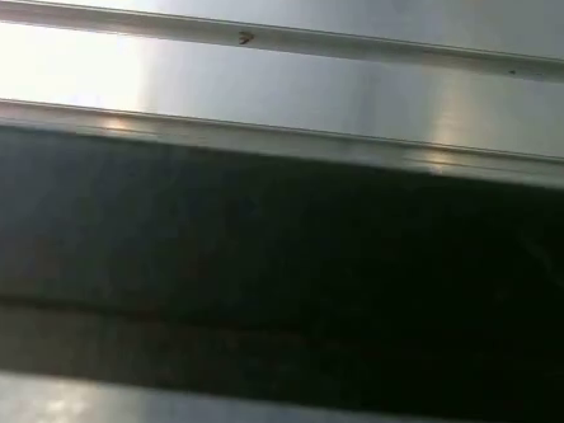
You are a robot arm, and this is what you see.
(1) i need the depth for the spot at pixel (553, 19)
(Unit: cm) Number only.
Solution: 21.2
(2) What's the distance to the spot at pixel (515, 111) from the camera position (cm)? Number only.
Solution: 21.1
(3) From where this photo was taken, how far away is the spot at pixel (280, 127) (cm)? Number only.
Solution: 20.5
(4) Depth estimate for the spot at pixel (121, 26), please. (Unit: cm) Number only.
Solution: 20.1
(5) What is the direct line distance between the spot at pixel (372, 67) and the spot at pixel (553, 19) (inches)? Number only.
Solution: 3.0
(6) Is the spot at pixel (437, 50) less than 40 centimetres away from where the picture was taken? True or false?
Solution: true
